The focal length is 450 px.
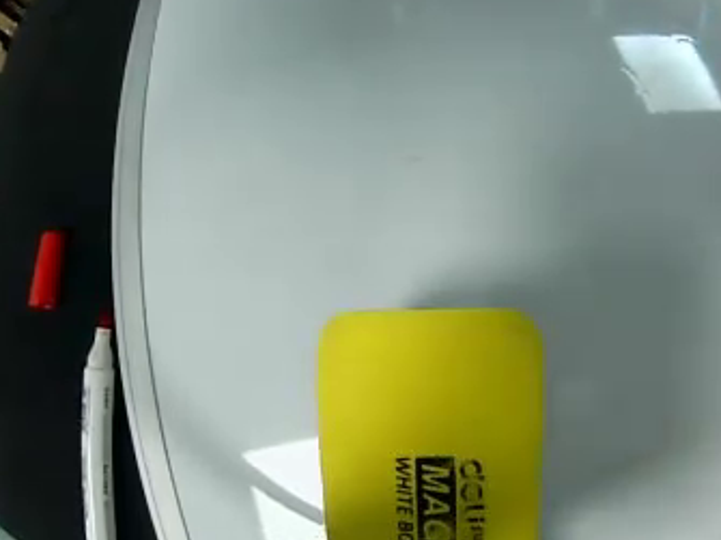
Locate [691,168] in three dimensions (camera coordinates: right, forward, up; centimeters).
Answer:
(13.0, 14.6, 4.8)

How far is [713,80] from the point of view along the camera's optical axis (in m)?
0.151

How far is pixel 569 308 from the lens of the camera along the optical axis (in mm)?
144

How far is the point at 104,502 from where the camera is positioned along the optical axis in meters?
0.163

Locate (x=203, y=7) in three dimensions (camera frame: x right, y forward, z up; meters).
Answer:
(-0.092, 0.214, 0.150)

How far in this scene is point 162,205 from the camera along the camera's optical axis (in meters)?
0.187

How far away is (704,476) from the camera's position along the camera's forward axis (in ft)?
0.392

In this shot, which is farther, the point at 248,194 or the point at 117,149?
the point at 117,149

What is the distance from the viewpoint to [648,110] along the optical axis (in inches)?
6.07

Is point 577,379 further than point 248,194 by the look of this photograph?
No

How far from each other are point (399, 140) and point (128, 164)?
130mm

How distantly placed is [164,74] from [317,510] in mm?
217

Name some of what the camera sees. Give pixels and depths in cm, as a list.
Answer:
- cap [48, 267]: 19.5 cm
- marker [95, 457]: 16.5 cm
- eraser [435, 478]: 7.9 cm
- whiteboard [487, 108]: 16.6 cm

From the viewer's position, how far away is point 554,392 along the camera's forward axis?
140mm

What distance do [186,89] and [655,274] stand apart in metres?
0.220

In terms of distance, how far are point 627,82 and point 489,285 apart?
11.1 cm

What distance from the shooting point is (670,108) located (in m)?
0.153

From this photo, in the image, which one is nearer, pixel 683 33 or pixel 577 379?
pixel 577 379
